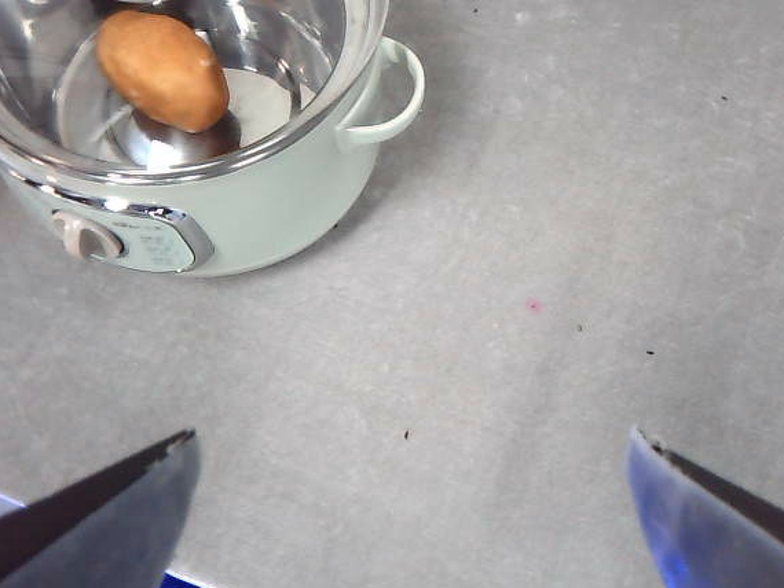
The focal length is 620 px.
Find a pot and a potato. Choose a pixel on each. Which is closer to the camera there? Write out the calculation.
Pot: pixel (135, 193), depth ≈ 32.1 cm
Potato: pixel (157, 62), depth ≈ 37.4 cm
Compare the depths: 32.1 < 37.4
Closer to the camera: pot
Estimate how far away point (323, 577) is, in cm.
38.8
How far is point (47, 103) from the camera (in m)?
0.415
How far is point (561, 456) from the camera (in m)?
0.424
